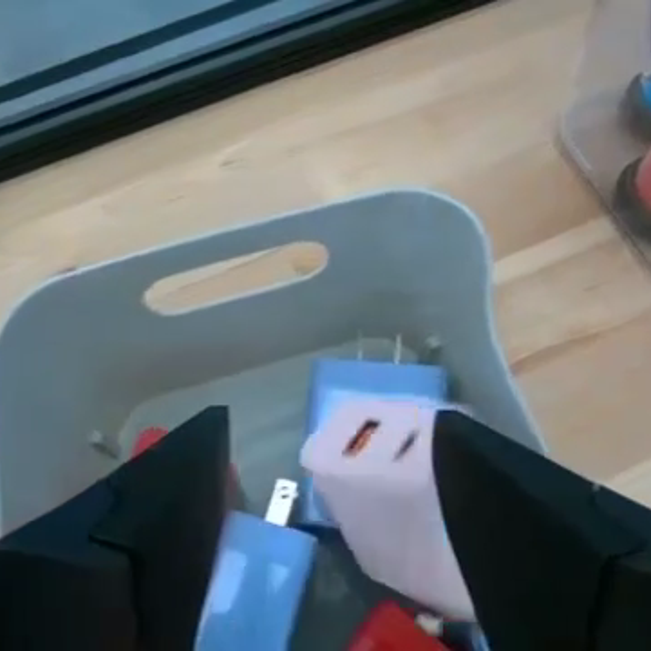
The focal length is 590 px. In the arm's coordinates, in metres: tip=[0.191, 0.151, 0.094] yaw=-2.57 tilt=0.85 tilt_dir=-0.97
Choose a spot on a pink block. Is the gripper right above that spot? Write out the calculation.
Pink block: pixel (369, 487)
Going straight down, the gripper lands at: (321, 493)
Gap right in the image ≈ 0.011 m
Gap up in the image ≈ 0.001 m
Image right, in the arm's axes = (cos(yaw), sin(yaw)) = (cos(-2.57), sin(-2.57)) = (-0.841, -0.541)
Image up, in the arm's axes = (-sin(yaw), cos(yaw)) = (0.541, -0.841)
Move = gap right × image right + gap up × image up = 0.011 × (-0.841, -0.541) + 0.001 × (0.541, -0.841) = (-0.009, -0.007) m
Goal = tip + move = (0.191, 0.151) + (-0.009, -0.007) = (0.182, 0.144) m
Length of the move = √((-0.009)² + (-0.007)²) = 0.011 m
Lined up (within 0.02 m)? 0.011 < 0.02, so yes
